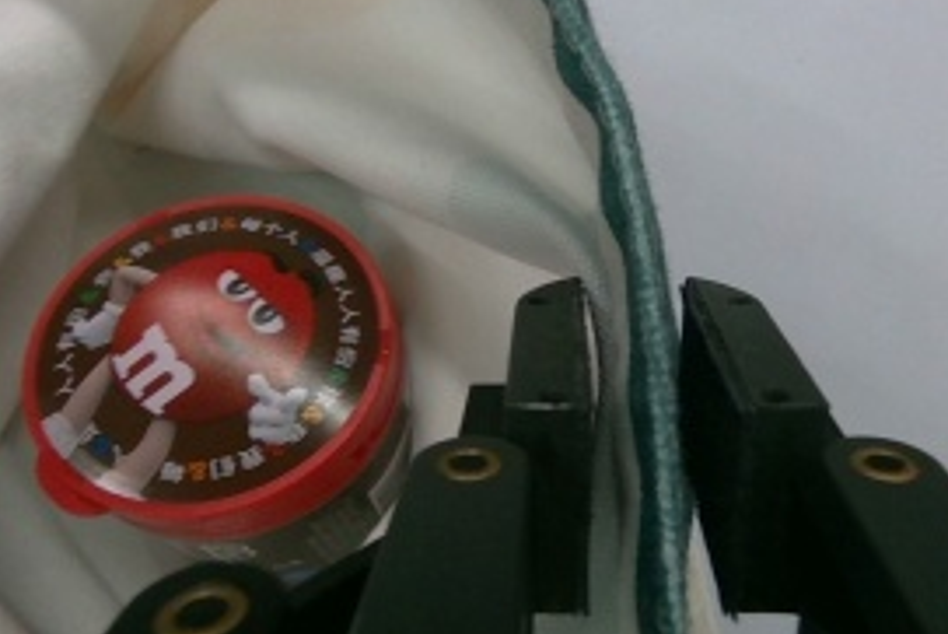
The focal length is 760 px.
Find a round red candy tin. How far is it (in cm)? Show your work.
Pixel: (218, 355)
Edge pixels: (26, 381), (404, 381)
Size in pixels = 404 - 26 = 378 px
Actual size ≈ 6.4 cm
Depth = focal length · actual size / size in pixels = 760 · 6.4 / 378 = 12.9 cm
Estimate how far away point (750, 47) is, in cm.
29.2
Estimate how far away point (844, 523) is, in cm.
6.4
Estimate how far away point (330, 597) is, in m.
0.065
